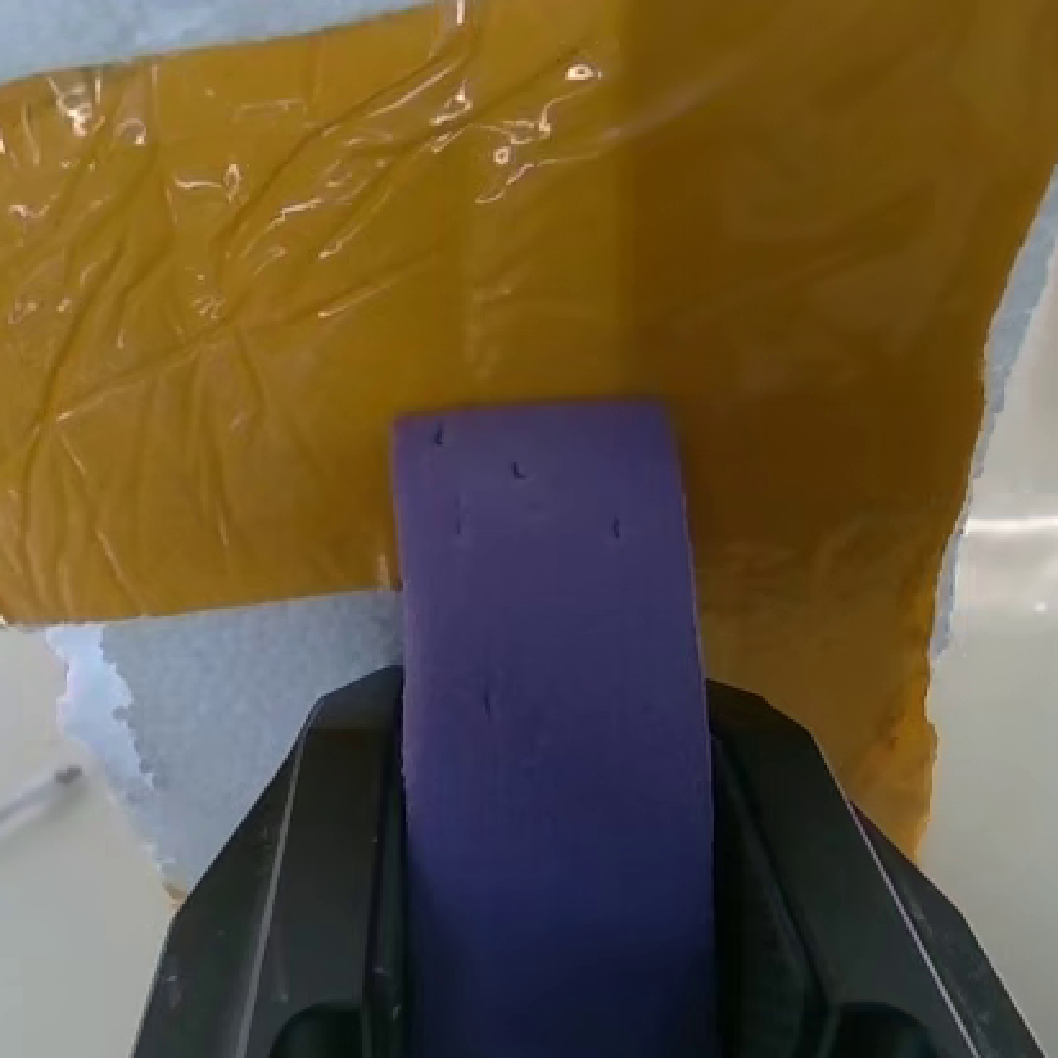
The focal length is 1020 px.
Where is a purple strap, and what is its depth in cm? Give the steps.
Pixel: (537, 591)
Edges: (407, 821), (713, 816)
Apparent span = √((713 - 407)² + (821 - 816)²) = 306 px
Actual span ≈ 2.1 cm
Distance from the camera = focal length × actual span / apparent span = 1020 × 2.1 / 306 = 7.0 cm
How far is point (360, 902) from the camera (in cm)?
6.3
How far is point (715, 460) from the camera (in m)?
0.085
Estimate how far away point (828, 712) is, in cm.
10.2
